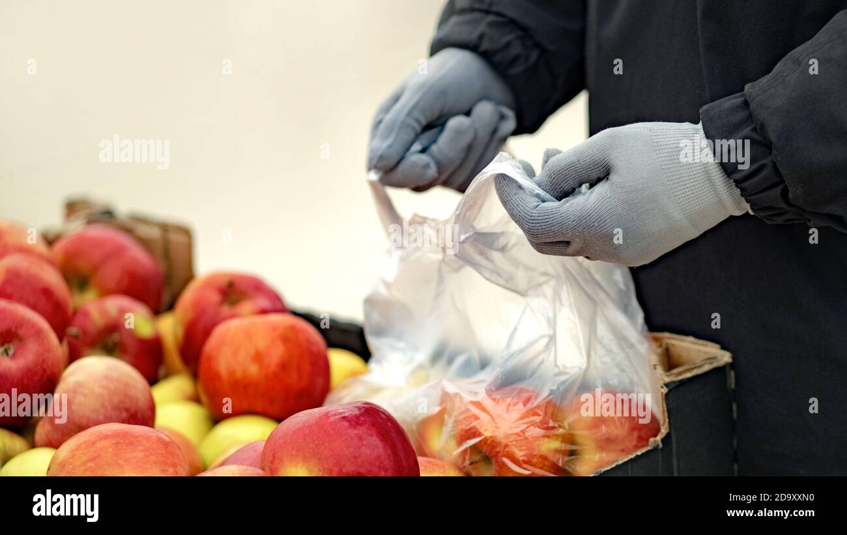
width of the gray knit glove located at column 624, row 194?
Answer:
9.1 centimetres.
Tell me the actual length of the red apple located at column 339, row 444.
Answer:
8.7 centimetres.
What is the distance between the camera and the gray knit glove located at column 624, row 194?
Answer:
77.0 centimetres.
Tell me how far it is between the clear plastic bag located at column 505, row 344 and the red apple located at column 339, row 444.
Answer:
22.7 centimetres.
